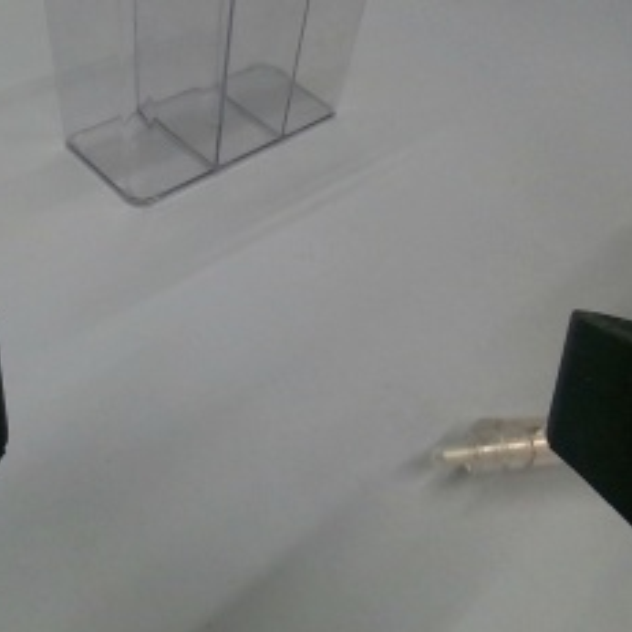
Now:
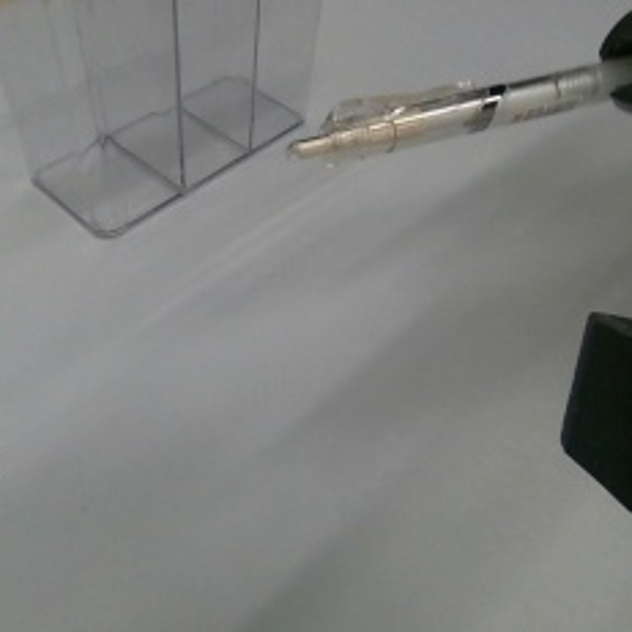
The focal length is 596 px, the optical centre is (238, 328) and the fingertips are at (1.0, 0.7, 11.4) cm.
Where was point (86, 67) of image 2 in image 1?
[135, 37]
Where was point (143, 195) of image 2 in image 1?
[176, 168]
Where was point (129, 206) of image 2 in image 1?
[163, 177]
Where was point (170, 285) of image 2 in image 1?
[199, 257]
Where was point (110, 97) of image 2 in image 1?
[153, 69]
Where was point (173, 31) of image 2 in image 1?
[229, 8]
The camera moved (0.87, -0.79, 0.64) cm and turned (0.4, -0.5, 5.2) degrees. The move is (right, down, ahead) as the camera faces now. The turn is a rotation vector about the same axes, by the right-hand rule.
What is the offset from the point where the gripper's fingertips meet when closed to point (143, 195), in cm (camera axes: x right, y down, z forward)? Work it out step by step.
In image 1: (176, 168)
Lens distortion: small
Without the rotation = (176, 168) rotated by (-0.4, 0.5, -5.2) degrees = (167, 179)
Parallax in x = 167 - 143 = 24 px
Pixels from centre = 167 - 238 = -71 px
Depth = (focal length · move right - pixels from centre · move ahead) / parallax = (596 · 0.87 - (-71) · 0.64) / 24 = (518.52 - (-45.44)) / 24 = 563.96 / 24 = 23.5 cm
Right of the camera = (x - centre x) · depth / focal length = (143 - 238) · 23.5 / 596 = -3.7 cm
Down from the camera = (y - centre y) · depth / focal length = (195 - 328) · 23.5 / 596 = -5.2 cm
Offset = (right, down, depth) - fingertips = (-3.7, -5.2, 23.5) - (1.0, 0.7, 11.4) = (-4.7, -5.9, 12.1) cm
Would the fingertips close on that exact spot? no
